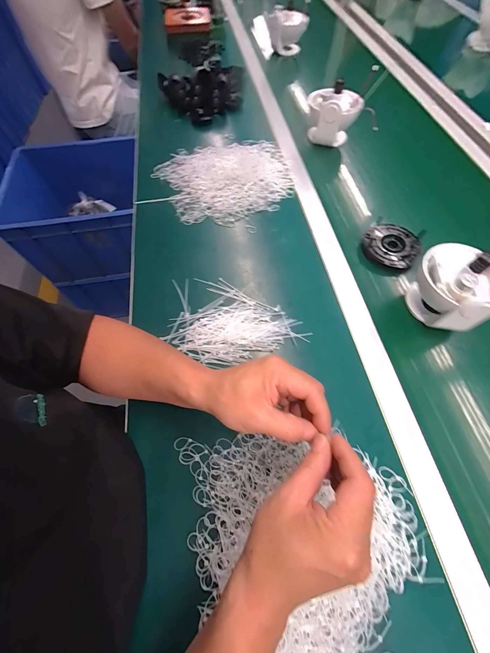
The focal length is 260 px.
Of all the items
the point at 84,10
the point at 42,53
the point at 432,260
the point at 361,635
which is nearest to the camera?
the point at 361,635

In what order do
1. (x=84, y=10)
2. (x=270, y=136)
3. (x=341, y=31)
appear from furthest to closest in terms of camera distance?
(x=341, y=31)
(x=84, y=10)
(x=270, y=136)

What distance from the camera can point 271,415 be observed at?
9.30 inches

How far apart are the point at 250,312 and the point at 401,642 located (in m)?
0.398

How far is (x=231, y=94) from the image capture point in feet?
2.328

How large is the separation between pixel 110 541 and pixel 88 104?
128.4 cm

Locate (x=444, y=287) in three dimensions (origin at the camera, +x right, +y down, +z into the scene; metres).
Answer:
(0.273, -0.053, 0.359)

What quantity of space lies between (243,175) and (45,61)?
1001 mm

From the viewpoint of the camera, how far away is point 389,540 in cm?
28.1

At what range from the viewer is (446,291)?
0.358m

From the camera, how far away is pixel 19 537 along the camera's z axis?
19.0 centimetres

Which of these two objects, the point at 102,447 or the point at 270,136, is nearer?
the point at 102,447

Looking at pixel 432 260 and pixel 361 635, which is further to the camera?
pixel 432 260

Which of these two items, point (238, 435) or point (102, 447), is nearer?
point (102, 447)

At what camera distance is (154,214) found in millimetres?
542

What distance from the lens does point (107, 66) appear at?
920mm

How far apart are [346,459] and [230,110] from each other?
86.4cm

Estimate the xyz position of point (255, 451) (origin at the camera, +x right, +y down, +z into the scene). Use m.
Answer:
(0.013, 0.156, 0.330)

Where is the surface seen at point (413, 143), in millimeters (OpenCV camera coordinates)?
(358, -389, 558)

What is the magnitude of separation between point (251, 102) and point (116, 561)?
3.217 ft

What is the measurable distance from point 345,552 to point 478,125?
0.997 metres

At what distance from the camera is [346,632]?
0.246 meters

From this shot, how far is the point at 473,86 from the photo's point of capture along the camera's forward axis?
95.6 centimetres
